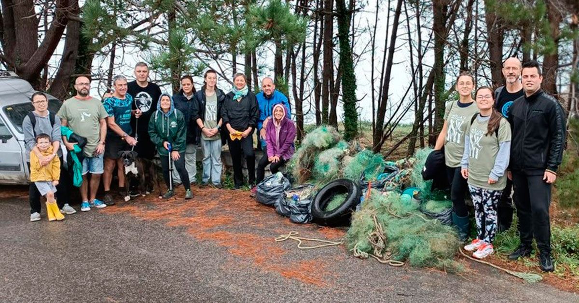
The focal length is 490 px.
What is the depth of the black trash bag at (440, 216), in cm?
549.2
